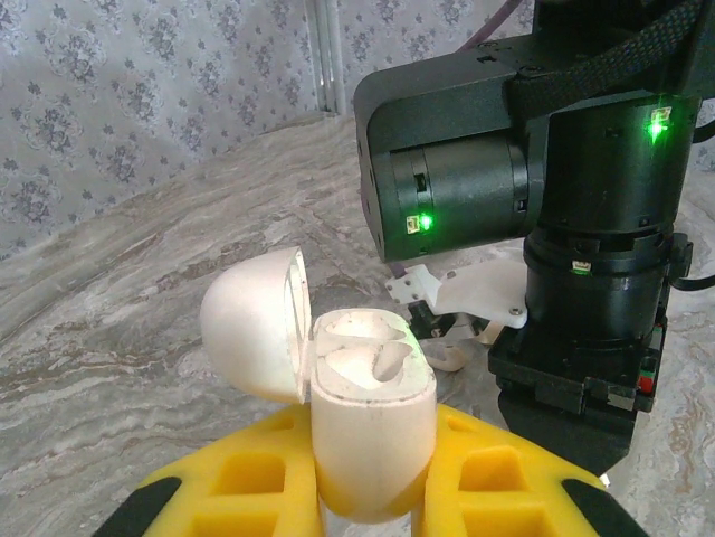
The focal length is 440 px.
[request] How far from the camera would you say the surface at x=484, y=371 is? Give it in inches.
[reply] 12.3 in
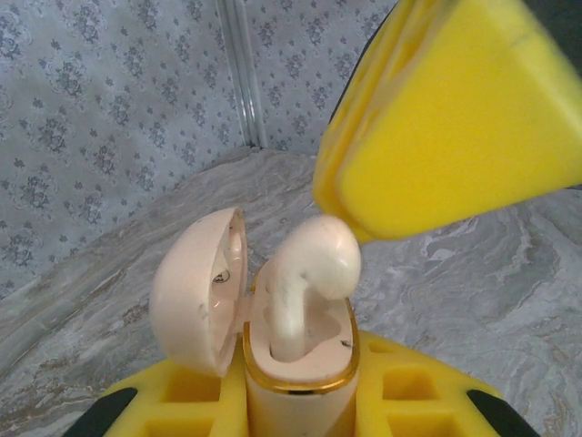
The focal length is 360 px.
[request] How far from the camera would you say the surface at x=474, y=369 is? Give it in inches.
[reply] 12.6 in
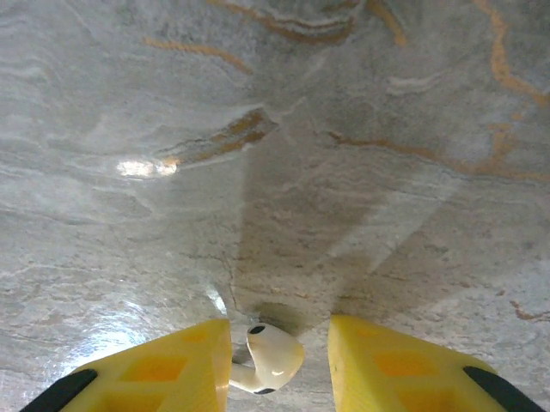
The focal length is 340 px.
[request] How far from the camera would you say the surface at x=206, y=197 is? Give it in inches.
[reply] 2.8 in
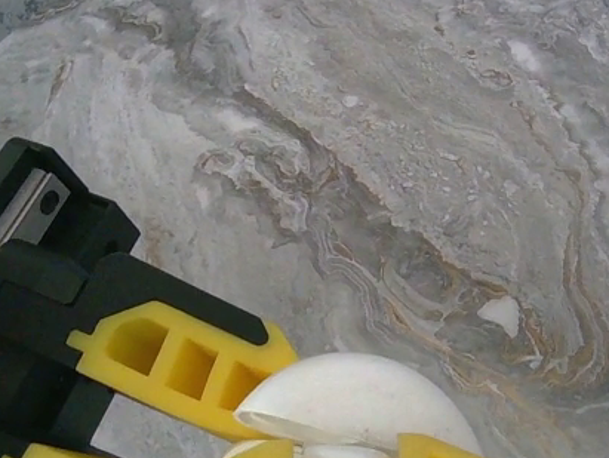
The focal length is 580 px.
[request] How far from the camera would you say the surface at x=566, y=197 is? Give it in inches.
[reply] 11.9 in
